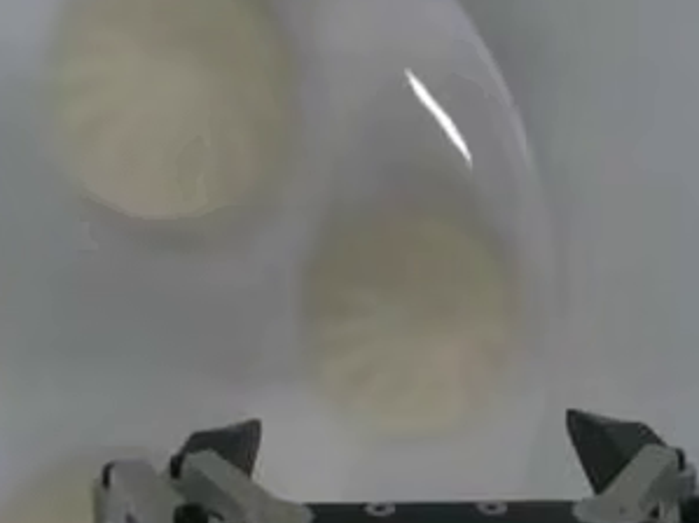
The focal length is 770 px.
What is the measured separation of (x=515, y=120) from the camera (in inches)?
11.19

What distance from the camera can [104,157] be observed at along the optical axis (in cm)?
25.1

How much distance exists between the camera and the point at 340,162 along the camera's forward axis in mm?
279

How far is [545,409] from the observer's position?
0.32 meters

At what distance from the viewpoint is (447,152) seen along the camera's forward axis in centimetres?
28.4

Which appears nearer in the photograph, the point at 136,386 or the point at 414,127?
the point at 136,386

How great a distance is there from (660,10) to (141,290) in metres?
0.26

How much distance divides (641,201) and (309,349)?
0.551 ft

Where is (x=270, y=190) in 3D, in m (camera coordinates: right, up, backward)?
(-0.028, 0.025, -0.271)

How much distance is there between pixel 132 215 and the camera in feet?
0.83

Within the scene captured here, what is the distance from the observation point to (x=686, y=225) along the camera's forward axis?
35.1 centimetres

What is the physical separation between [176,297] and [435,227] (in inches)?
3.84

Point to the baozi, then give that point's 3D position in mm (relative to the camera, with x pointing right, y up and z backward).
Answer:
(412,316), at (24, -21, -290)

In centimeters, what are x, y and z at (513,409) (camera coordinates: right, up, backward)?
(6.5, -5.9, -30.5)

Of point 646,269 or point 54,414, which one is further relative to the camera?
point 646,269

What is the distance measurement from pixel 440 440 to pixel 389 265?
7.2 cm

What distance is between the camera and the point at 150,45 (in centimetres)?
25.4

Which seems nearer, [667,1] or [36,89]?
[36,89]
